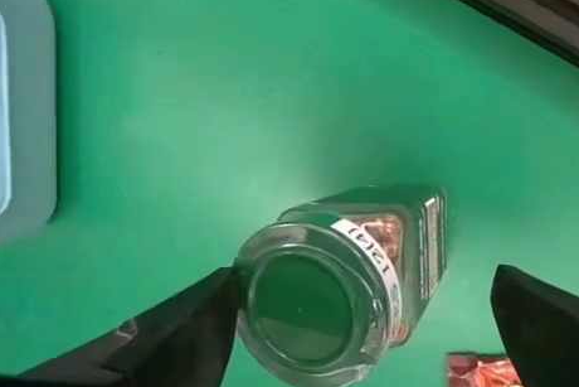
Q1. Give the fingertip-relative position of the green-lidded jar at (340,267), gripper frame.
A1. Left: 1.0 centimetres, up: 1.3 centimetres, back: 1.3 centimetres.

